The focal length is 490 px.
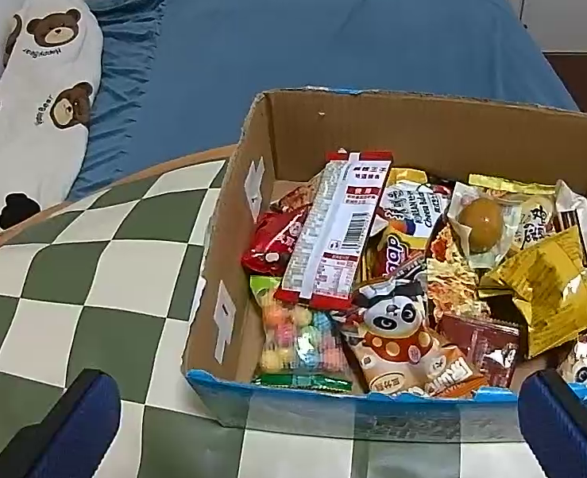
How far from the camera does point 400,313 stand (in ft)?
1.040

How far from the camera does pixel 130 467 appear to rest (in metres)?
0.328

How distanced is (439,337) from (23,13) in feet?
4.910

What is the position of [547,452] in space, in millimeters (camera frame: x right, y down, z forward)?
(56, 48, 91)

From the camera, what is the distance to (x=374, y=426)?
289mm

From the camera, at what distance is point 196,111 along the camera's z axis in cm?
112.3

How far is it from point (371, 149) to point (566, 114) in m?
0.181

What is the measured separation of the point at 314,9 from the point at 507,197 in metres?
1.135

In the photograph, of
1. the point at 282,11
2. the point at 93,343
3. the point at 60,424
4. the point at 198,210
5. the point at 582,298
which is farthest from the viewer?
the point at 282,11

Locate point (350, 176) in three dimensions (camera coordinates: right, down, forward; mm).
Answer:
(46, -50, 390)

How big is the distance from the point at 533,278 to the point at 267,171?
249 mm

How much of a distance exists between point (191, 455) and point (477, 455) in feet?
0.689

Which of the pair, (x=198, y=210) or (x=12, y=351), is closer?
(x=12, y=351)

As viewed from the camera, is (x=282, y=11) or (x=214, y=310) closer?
(x=214, y=310)

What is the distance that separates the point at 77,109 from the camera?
1.137 meters

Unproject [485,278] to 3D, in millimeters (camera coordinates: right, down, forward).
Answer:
(152, 32, 365)

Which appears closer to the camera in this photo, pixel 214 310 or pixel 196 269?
pixel 214 310

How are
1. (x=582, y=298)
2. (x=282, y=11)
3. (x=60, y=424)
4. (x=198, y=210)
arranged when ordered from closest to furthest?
(x=60, y=424), (x=582, y=298), (x=198, y=210), (x=282, y=11)

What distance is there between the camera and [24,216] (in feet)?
3.016

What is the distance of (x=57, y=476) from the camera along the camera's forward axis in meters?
0.079

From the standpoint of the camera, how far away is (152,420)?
1.125 feet

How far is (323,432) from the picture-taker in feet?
1.048

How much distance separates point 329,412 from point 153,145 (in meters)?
0.931
